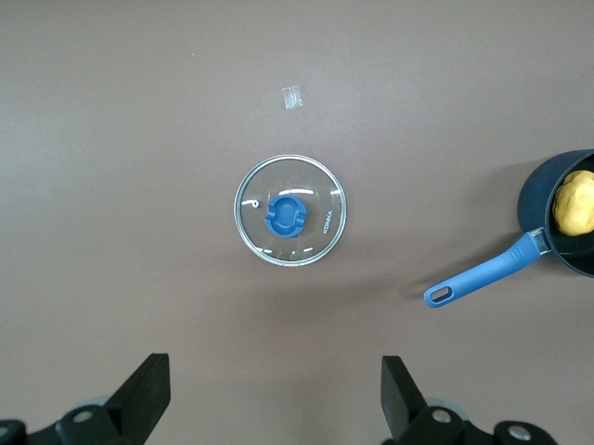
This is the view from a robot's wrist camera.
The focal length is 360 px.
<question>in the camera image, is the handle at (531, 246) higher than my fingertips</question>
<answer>yes</answer>
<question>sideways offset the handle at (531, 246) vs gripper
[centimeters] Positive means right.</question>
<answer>+30.2</answer>
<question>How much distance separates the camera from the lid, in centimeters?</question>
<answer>49.6</answer>
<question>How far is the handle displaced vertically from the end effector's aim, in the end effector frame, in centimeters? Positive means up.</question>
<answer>+1.2</answer>
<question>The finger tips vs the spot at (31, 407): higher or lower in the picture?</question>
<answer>higher</answer>
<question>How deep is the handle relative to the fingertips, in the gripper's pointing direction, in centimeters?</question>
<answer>28.9</answer>
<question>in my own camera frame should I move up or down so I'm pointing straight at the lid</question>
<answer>up</answer>
